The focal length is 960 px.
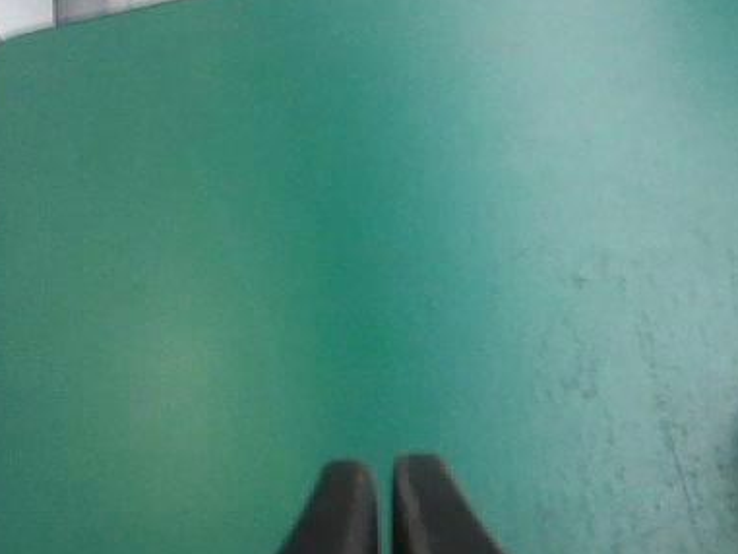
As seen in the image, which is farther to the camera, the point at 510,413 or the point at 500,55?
the point at 500,55

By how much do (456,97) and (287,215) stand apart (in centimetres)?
10.2

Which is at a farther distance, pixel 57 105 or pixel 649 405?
pixel 57 105

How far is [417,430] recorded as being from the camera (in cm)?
38.5

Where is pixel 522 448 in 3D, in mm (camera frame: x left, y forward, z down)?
(-59, 372, 67)

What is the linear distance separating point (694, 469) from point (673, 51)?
206 millimetres

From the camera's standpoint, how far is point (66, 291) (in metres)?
0.462

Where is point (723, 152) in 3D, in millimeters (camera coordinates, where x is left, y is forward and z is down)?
(-154, 419, -55)

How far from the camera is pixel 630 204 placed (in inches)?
16.40

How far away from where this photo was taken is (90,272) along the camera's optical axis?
466 mm

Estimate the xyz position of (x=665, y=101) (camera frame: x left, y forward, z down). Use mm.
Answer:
(-136, 440, -80)

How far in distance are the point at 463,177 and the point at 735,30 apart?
0.477 feet

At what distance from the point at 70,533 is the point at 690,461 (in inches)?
9.76

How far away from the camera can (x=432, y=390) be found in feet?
1.290

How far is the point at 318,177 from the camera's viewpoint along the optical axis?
0.464 meters

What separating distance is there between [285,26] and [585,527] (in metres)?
0.312

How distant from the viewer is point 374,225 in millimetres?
441

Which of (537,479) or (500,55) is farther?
(500,55)

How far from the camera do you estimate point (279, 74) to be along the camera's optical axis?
50.6 centimetres

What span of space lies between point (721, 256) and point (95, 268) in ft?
0.939

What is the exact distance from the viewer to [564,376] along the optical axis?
15.09 inches
